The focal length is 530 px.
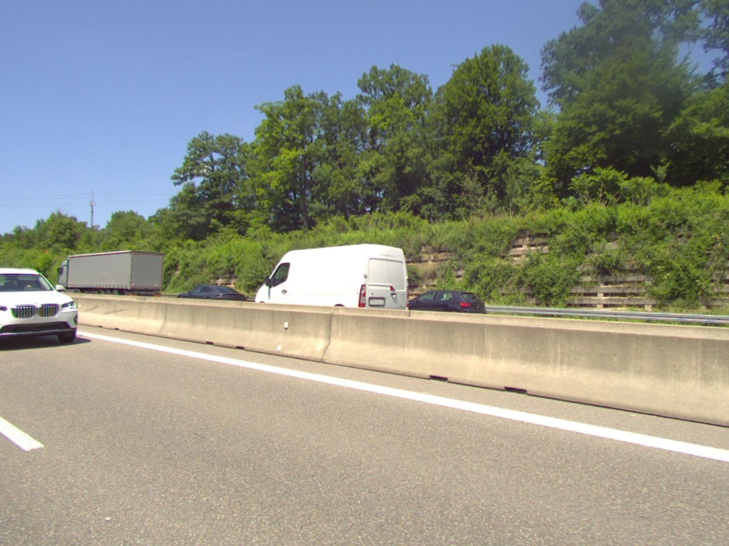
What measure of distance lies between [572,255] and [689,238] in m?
5.86

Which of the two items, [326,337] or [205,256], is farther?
[205,256]

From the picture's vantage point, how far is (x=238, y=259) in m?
52.6

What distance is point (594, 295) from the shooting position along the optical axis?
28496 mm

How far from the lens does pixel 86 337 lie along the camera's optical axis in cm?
1364

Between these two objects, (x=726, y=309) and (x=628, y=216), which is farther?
(x=628, y=216)

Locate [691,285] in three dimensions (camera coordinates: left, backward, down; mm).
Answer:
(-15610, -24726, 592)

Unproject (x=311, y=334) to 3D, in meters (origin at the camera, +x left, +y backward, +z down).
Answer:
(0.92, -9.32, 1.04)

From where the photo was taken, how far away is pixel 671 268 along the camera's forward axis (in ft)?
84.5

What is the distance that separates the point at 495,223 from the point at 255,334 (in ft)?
85.0

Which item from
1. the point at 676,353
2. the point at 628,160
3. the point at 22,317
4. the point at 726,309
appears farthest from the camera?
the point at 628,160

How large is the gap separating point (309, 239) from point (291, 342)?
125 ft

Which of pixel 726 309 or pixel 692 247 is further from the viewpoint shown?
pixel 692 247

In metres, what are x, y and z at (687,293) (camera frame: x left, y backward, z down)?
(-15.48, -24.85, 0.95)

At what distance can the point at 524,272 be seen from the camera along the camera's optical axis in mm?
31019

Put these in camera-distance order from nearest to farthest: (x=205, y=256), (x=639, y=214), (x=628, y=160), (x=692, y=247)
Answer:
(x=692, y=247)
(x=639, y=214)
(x=628, y=160)
(x=205, y=256)

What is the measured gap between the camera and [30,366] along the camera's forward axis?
365 inches

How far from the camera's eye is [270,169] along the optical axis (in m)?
78.4

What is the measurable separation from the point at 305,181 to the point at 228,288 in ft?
78.0

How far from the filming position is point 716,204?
83.7 ft

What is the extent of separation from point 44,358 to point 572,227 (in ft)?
88.3

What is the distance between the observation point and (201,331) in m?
11.9

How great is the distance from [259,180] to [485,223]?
162ft
